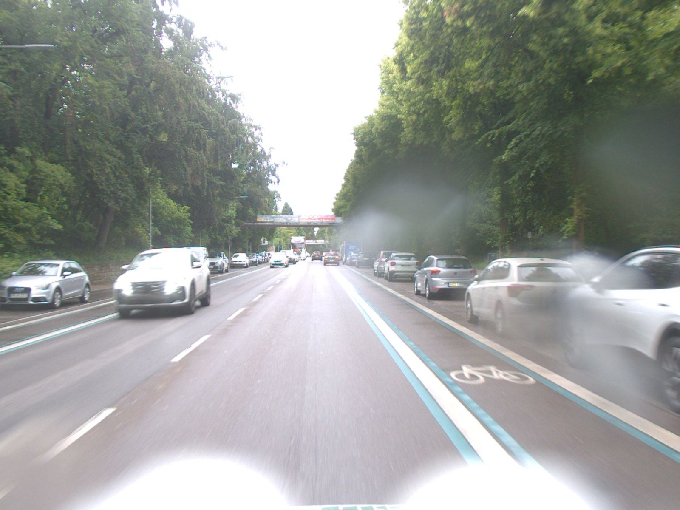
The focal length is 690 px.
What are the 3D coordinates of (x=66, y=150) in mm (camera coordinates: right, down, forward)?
(-12429, -4525, 31201)

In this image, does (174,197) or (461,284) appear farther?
(174,197)

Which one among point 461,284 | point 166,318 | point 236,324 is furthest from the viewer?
point 461,284

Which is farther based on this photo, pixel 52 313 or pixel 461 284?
pixel 461 284

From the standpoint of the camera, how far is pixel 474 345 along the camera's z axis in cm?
1132

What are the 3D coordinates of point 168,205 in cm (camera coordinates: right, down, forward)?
(-1305, -355, 5215)

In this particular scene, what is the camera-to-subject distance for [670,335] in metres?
7.17

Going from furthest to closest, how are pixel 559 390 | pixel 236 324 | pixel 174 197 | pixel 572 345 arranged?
pixel 174 197 → pixel 236 324 → pixel 572 345 → pixel 559 390

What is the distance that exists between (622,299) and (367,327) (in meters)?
6.57

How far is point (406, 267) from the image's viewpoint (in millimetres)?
36330

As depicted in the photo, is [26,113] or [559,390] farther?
[26,113]

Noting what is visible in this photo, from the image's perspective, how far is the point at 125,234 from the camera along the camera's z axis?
4632 cm

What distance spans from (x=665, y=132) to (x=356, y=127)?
71.2ft

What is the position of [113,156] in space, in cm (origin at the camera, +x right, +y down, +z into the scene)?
(-1093, -451, 3303)

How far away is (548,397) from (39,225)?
25.7 meters

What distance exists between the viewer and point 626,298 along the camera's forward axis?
26.6 ft

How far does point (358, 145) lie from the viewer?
4469 centimetres

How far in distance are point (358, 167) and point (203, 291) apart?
47570 millimetres

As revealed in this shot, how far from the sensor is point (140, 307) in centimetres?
1797

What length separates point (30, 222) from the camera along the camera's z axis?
2872 cm

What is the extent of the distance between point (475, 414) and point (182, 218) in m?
49.0

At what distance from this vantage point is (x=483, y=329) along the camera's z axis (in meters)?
13.9

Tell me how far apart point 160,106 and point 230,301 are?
16870mm
